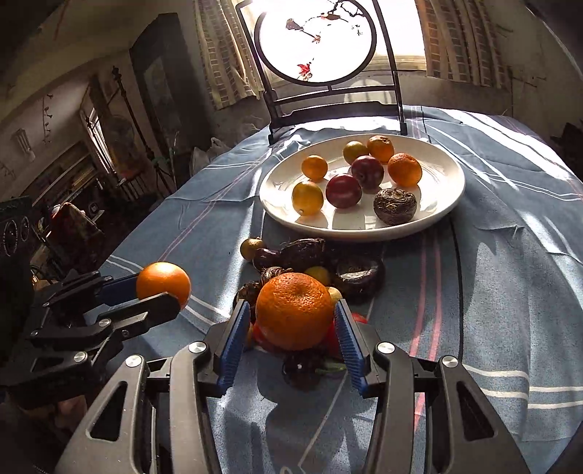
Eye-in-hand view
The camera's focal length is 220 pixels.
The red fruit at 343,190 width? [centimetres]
3.9 centimetres.
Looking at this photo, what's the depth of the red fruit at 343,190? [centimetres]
22.1 centimetres.
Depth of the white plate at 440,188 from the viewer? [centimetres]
21.3 centimetres.
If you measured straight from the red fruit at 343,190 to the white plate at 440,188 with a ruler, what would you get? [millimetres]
120 millimetres.
